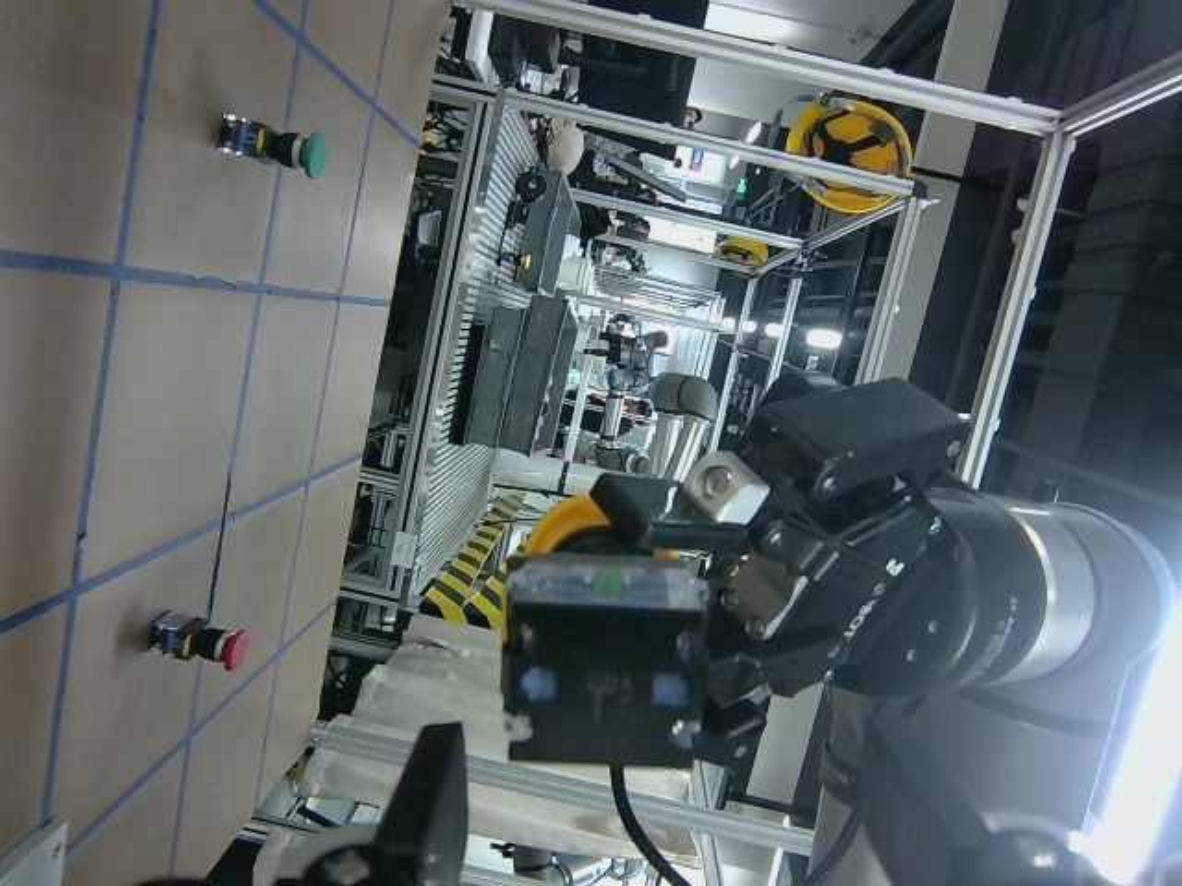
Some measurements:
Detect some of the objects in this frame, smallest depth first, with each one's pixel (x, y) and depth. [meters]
1. green push button: [313, 152]; 0.707 m
2. red push button: [235, 645]; 0.790 m

